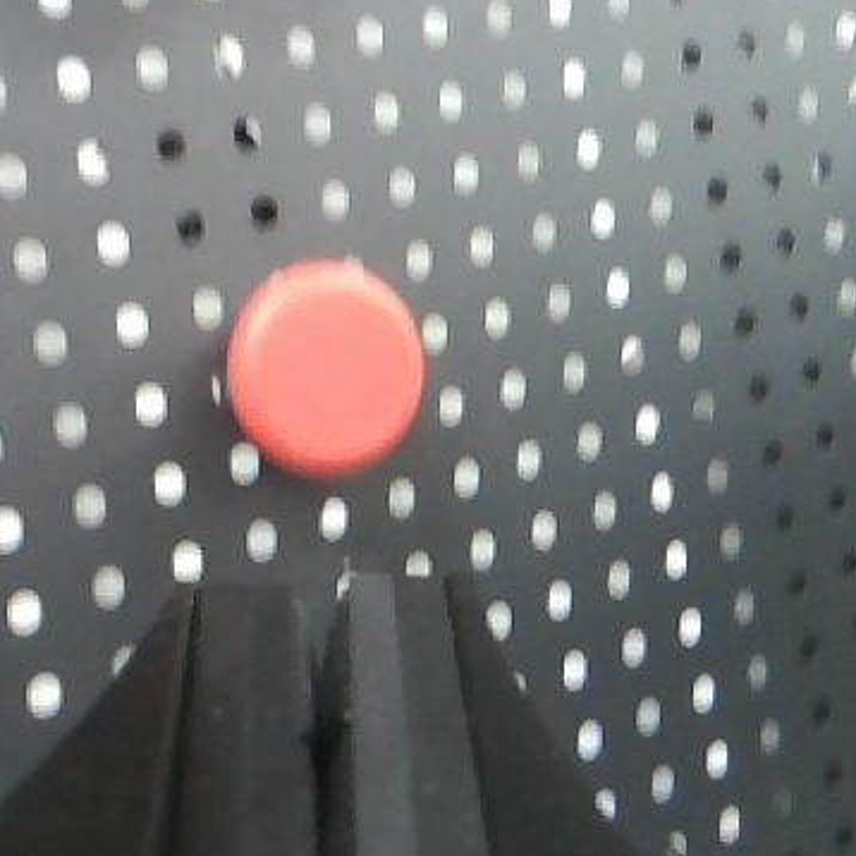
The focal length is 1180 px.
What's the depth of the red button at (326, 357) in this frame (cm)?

21.8 centimeters or so.

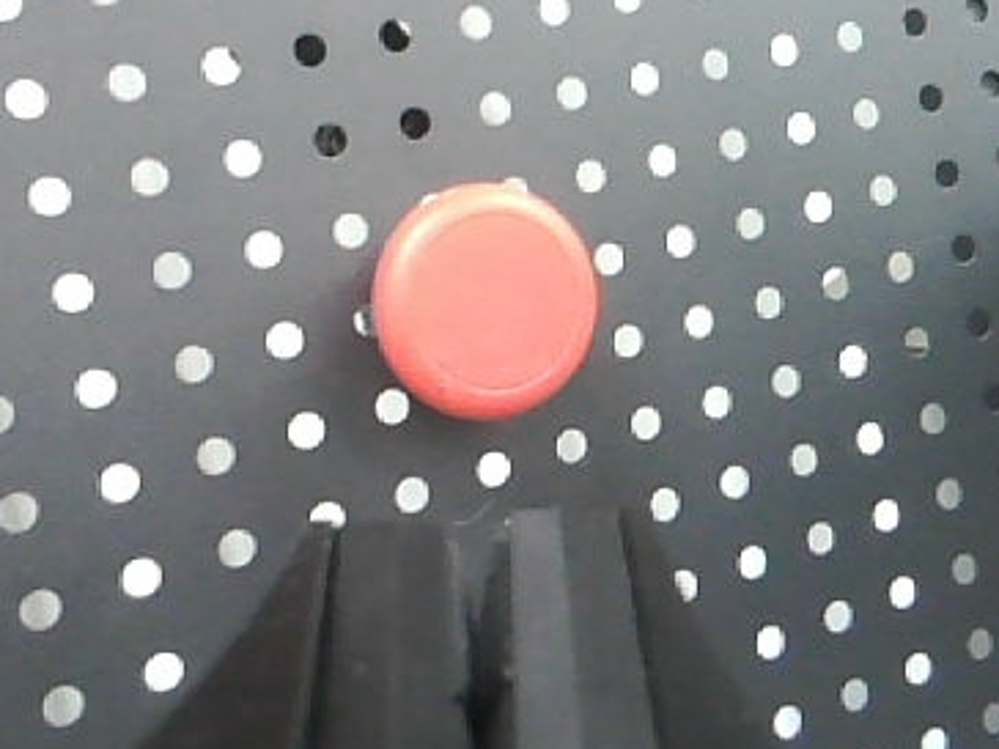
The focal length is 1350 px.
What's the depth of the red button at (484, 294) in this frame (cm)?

21.9 centimeters or so.

